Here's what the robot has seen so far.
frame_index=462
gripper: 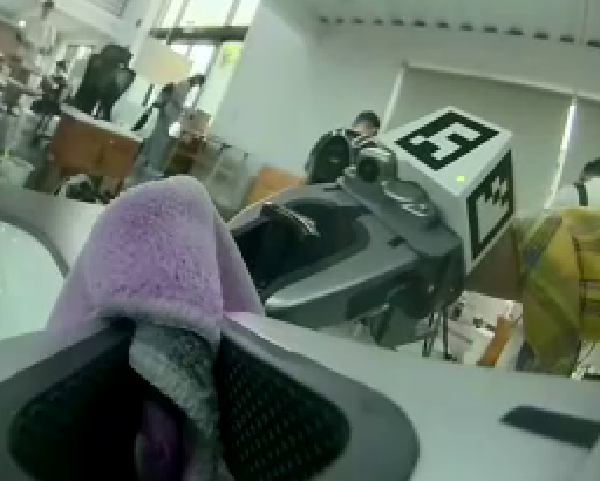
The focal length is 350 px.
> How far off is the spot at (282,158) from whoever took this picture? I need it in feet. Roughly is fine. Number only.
14
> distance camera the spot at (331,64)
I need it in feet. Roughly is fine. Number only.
13
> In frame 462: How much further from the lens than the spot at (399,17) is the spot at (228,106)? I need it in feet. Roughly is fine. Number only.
3
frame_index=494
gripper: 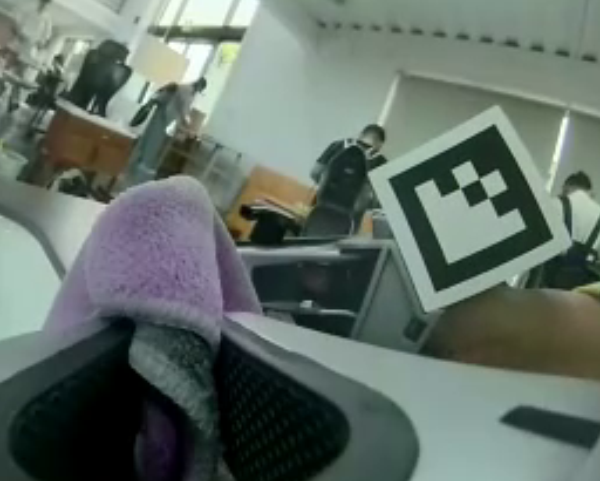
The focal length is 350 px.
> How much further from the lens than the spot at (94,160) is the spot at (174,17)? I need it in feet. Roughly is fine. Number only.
8
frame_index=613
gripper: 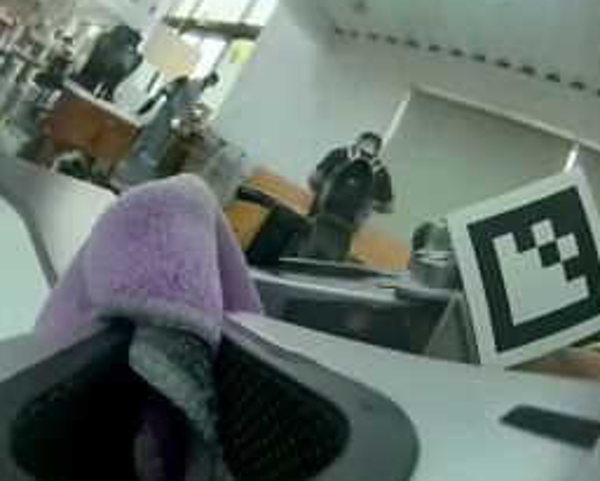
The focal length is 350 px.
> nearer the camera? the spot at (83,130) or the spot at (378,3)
spot at (83,130)
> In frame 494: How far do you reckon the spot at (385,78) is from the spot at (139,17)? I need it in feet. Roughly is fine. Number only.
13
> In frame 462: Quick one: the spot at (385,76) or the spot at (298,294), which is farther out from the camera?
spot at (385,76)
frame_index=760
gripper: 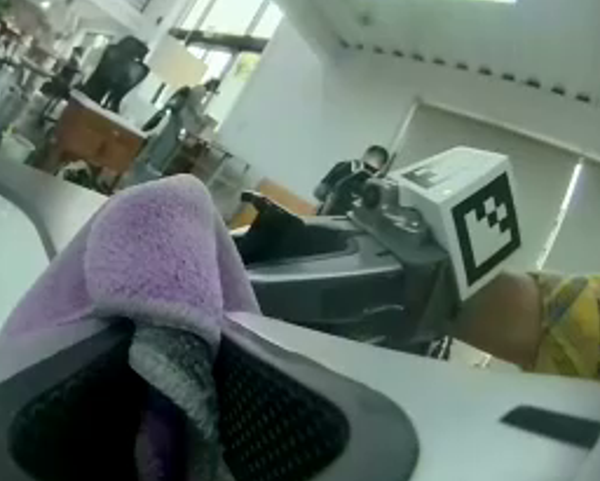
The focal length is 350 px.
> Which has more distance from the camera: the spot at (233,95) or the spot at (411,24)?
spot at (233,95)
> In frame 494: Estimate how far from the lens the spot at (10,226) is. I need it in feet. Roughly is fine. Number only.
1
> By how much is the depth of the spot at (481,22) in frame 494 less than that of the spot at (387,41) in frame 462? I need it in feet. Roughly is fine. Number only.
3
